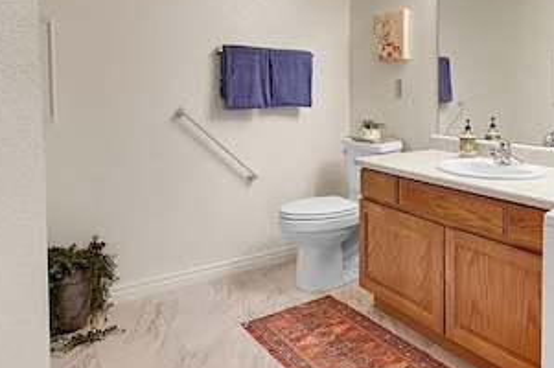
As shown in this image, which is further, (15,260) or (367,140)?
(367,140)

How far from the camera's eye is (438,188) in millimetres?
1949

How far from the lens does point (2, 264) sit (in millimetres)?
1242

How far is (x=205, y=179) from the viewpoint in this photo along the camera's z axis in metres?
3.15

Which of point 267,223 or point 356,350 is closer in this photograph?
point 356,350

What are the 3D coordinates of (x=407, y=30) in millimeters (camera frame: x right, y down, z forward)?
(816, -963, 2776)

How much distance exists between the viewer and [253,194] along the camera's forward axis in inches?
130

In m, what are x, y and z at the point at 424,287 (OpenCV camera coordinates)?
(0.67, 0.46, 2.11)

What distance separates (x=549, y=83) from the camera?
1.99 metres

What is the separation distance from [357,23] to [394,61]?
516 millimetres

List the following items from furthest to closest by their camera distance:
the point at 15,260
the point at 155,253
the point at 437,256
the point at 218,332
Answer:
the point at 155,253
the point at 218,332
the point at 437,256
the point at 15,260

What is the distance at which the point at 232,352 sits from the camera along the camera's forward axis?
242 cm

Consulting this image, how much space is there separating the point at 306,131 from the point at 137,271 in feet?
4.25

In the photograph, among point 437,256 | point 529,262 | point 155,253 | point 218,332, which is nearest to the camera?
point 529,262

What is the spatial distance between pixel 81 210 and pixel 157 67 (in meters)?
0.86

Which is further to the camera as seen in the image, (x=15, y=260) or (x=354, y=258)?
(x=354, y=258)

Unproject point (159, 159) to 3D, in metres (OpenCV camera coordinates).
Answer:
(-0.63, -0.17, 3.02)

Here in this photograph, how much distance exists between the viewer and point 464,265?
1.86 m

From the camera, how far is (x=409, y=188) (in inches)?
83.9

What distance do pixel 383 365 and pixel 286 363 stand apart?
42 cm

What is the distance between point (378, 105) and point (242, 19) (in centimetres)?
106

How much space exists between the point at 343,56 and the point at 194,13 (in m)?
1.07

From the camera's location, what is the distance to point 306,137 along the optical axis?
11.1 ft
